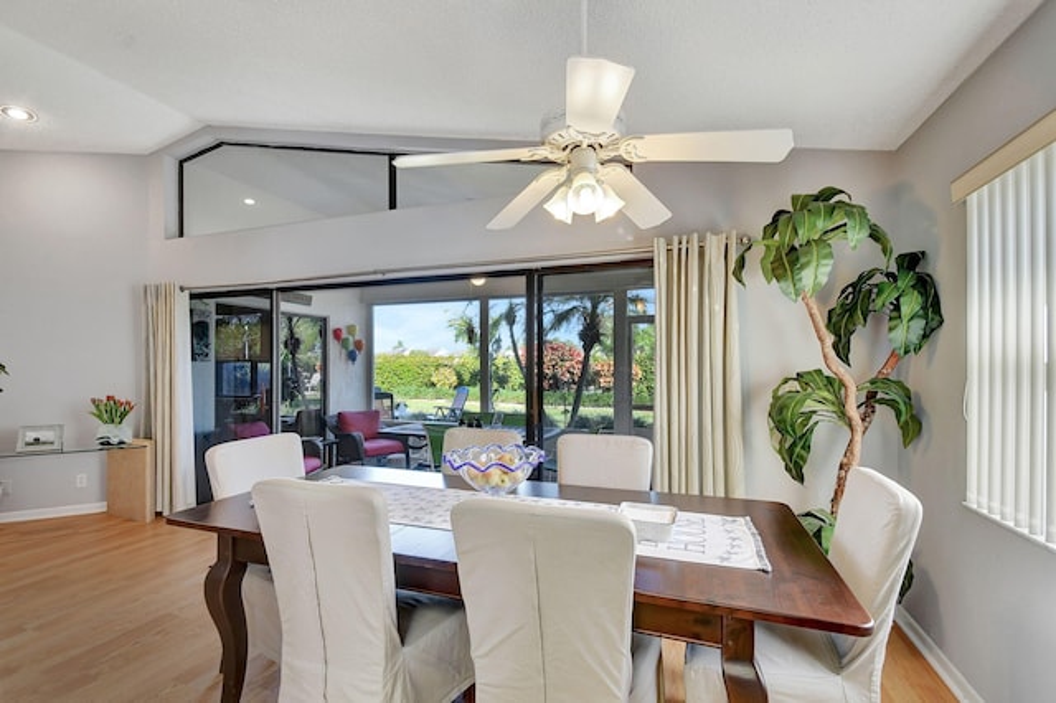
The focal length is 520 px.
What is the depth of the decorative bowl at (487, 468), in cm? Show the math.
Edge pixels: (444, 463), (544, 458)
Real span ≈ 38.9 cm
Span in pixels = √((544 − 444)² + (463 − 458)²) = 100 px
Depth = focal length × real span / span in pixels = 520 × 38.9 / 100 = 202.3 cm
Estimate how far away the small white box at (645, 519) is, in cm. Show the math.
Edge pixels: (619, 509), (678, 515)
Real span ≈ 20.4 cm
Span in pixels = √((678 − 619)² + (515 − 509)²) = 59 px
Depth = focal length × real span / span in pixels = 520 × 20.4 / 59 = 179.8 cm
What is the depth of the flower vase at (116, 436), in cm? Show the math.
Edge pixels: (96, 435), (131, 435)
Real span ≈ 29.7 cm
Span in pixels = 131 − 96 = 35 px
Depth = focal length × real span / span in pixels = 520 × 29.7 / 35 = 441.3 cm
